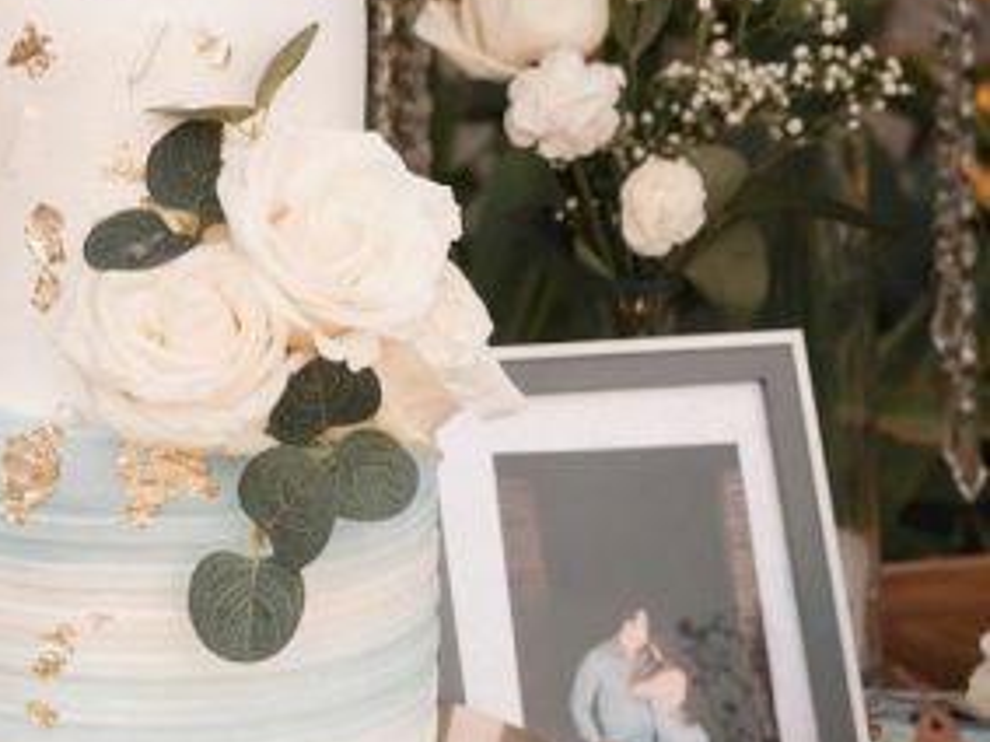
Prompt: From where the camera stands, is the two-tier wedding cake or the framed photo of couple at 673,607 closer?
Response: The two-tier wedding cake

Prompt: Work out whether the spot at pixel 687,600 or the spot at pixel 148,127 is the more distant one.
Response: The spot at pixel 687,600

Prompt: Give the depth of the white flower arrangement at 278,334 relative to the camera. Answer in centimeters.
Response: 153 centimetres

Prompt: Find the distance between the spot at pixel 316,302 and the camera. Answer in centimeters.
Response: 152 centimetres

